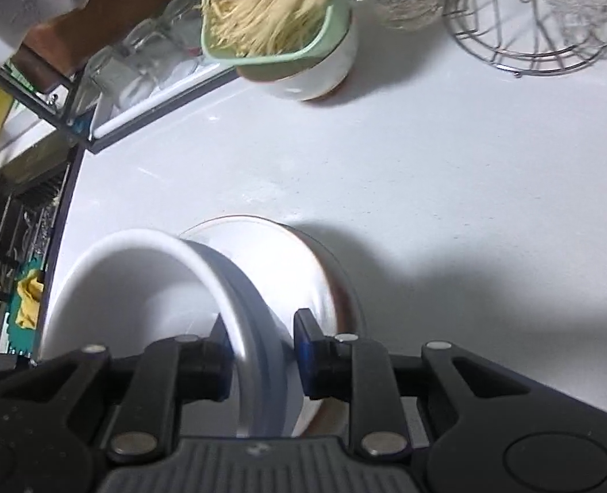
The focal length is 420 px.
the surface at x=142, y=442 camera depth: 5.6 cm.
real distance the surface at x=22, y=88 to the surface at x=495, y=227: 53.2 cm.
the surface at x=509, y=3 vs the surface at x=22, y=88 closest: The surface at x=509, y=3.
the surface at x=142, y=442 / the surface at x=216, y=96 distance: 45.4 cm.
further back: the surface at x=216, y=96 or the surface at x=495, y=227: The surface at x=216, y=96.
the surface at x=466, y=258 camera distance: 27.2 cm.
